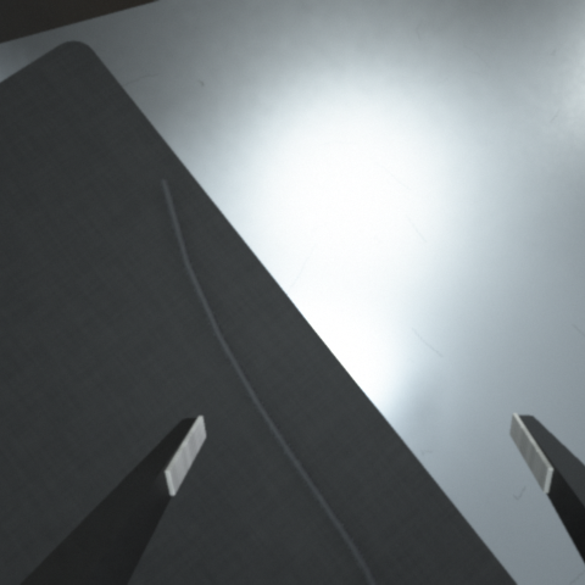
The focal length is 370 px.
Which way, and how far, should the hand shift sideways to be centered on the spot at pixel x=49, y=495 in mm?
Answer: Left by 137 millimetres.
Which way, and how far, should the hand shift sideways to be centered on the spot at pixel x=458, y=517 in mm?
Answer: Right by 49 millimetres.
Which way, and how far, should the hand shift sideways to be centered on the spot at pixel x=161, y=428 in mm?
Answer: Left by 90 millimetres.
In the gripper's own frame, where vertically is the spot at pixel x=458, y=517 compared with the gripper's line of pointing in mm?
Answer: Down by 74 millimetres.
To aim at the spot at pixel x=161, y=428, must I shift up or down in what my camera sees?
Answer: Down.
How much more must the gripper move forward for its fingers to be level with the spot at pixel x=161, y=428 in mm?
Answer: About 37 millimetres.
